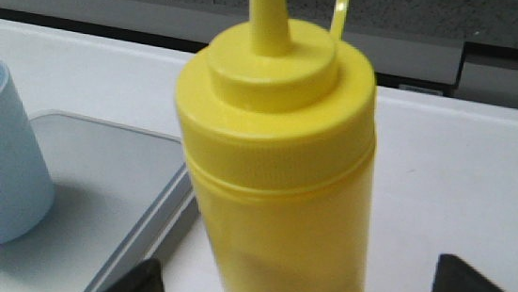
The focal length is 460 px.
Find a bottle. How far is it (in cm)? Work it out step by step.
Location: (282, 214)
Opposite edges: (190, 175), (373, 175)
Size in the image = 373 − 190 = 183 px
Actual size ≈ 5.7 cm
Distance = focal length × actual size / size in the image = 460 × 5.7 / 183 = 14.3 cm
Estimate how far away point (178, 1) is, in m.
0.435
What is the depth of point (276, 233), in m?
0.139
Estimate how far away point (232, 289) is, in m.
0.172
